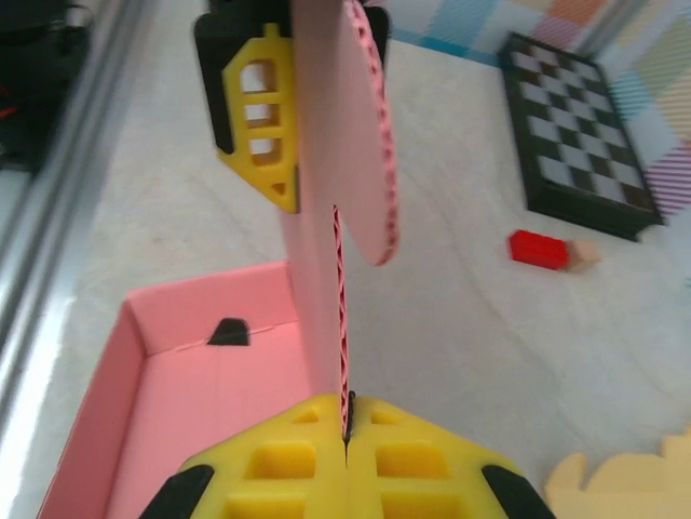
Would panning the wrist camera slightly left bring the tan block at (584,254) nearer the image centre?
no
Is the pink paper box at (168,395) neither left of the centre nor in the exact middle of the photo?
no
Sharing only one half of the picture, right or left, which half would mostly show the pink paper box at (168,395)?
left
